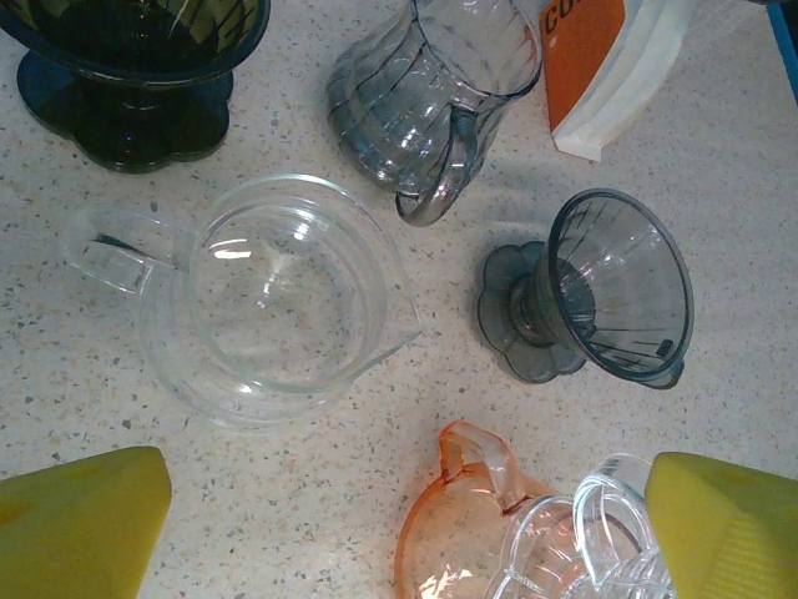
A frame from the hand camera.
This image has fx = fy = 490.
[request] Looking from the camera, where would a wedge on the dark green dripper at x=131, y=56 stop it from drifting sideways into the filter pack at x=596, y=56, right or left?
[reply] right
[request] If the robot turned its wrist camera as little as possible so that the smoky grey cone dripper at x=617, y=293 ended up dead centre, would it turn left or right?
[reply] right
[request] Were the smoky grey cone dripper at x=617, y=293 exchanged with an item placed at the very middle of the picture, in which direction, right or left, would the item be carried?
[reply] right
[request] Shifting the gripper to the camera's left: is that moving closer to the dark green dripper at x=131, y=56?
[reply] yes
